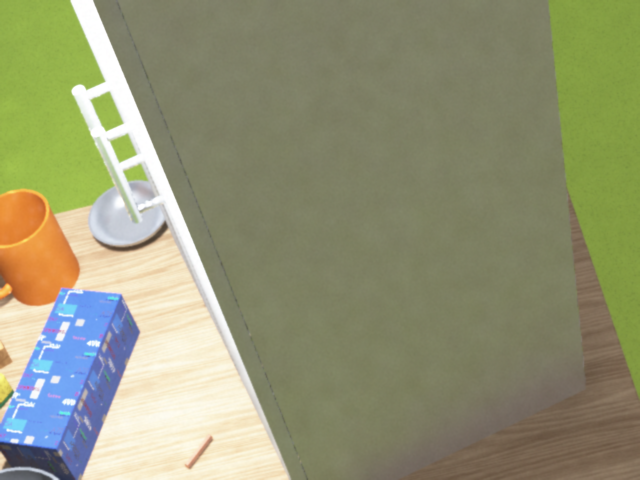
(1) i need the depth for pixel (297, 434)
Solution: Pixel (297, 434) is at a depth of 1.30 m.
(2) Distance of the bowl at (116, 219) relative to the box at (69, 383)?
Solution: The box at (69, 383) and the bowl at (116, 219) are 0.29 m apart.
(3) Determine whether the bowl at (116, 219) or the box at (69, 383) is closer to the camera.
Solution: Weighing the bowl at (116, 219) against the box at (69, 383) for camera distance, the nearer is the box.
